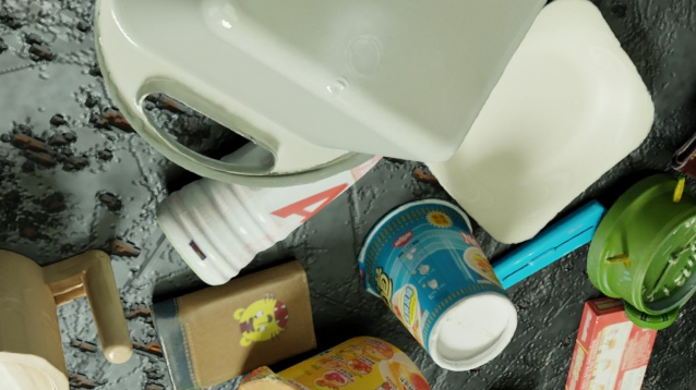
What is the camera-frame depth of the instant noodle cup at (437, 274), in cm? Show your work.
Opposite edges: (394, 208), (476, 367)
True size across the view ≈ 13.5 cm
Apparent size = √((476 - 394)² + (367 - 208)²) = 179 px
Focal length ≈ 1000 px
Distance = focal length · true size / apparent size = 1000 · 13.5 / 179 = 75.4 cm
